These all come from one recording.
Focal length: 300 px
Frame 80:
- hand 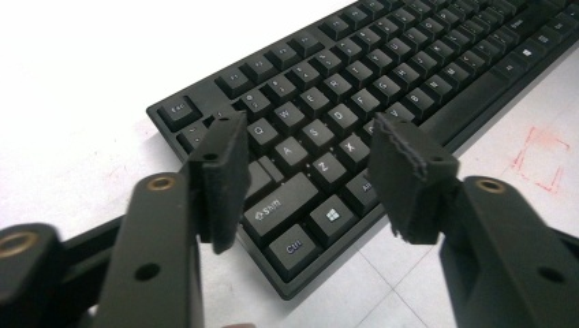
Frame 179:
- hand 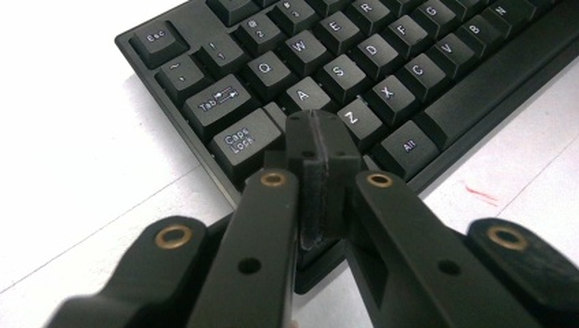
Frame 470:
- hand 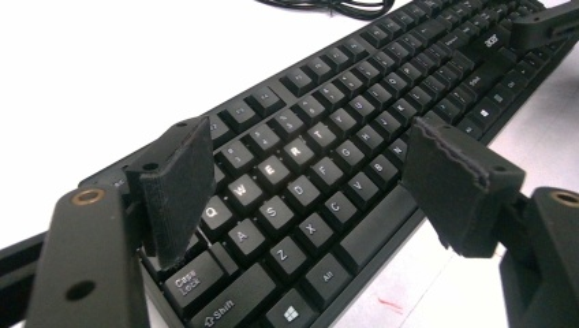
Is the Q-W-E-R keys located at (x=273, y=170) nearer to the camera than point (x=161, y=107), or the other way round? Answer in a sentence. The closer one is the Q-W-E-R keys located at (x=273, y=170).
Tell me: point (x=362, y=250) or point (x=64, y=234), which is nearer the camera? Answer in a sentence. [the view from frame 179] Point (x=362, y=250) is closer to the camera.
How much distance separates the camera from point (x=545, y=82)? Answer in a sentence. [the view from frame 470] I'd say 27 cm.
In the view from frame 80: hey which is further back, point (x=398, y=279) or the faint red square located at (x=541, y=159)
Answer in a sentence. The faint red square located at (x=541, y=159), it's more distant.
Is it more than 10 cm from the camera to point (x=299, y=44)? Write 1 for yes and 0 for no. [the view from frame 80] 1
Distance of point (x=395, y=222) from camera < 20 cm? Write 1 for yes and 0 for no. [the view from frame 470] 1
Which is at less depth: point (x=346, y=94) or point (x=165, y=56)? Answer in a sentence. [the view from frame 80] Point (x=346, y=94) is in front.
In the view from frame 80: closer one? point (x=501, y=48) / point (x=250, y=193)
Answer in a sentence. It looks like point (x=250, y=193) is nearer.
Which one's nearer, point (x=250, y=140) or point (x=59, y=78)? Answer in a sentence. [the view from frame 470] Point (x=250, y=140) is nearer.
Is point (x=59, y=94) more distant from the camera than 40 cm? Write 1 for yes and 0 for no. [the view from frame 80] 0
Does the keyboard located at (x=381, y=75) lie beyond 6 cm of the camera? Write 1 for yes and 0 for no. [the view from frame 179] 1
